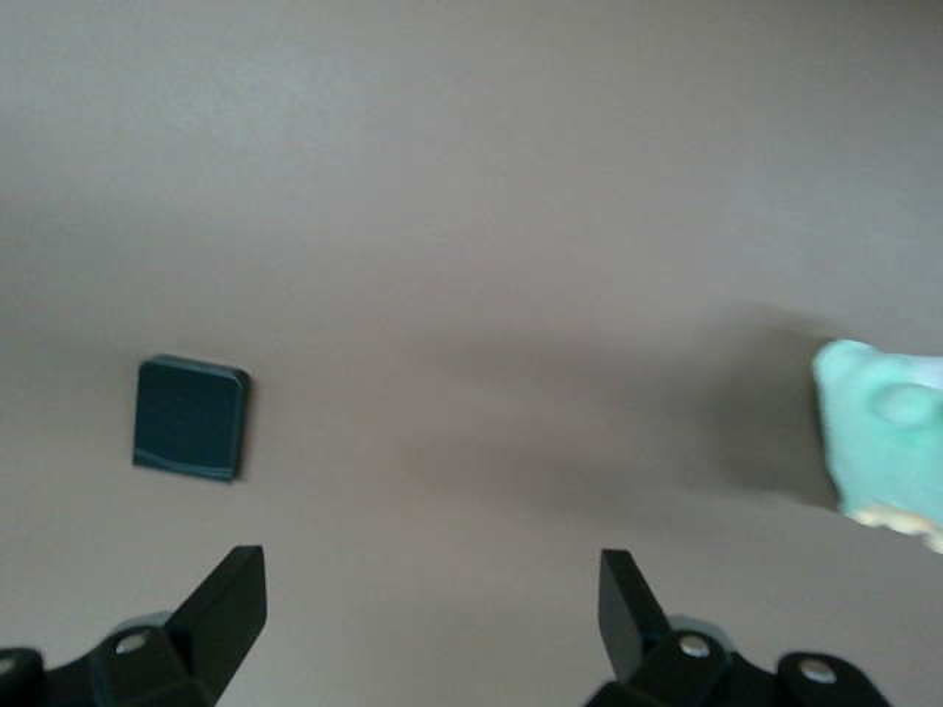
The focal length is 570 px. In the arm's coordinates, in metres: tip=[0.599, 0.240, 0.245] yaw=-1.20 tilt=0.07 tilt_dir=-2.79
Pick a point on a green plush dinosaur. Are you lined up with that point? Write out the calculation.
Green plush dinosaur: pixel (878, 398)
Spot straight below the gripper: (457, 373)
Gap right in the picture ~ 0.259 m
Gap up in the picture ~ -0.004 m
Picture right, in the arm's axes = (cos(yaw), sin(yaw)) = (cos(-1.20), sin(-1.20)) = (0.362, -0.932)
Picture up, in the arm's axes = (-sin(yaw), cos(yaw)) = (0.932, 0.362)
Move = gap right * picture right + gap up * picture up = 0.259 * (0.362, -0.932) + (-0.004) * (0.932, 0.362) = (0.090, -0.243) m
Goal = tip + move = (0.599, 0.240) + (0.090, -0.243) = (0.689, -0.003) m
Length of the move = sqrt(0.090**2 + (-0.243)**2) = 0.259 m
Lined up (within 0.02 m)? 0.259 >= 0.02, so no
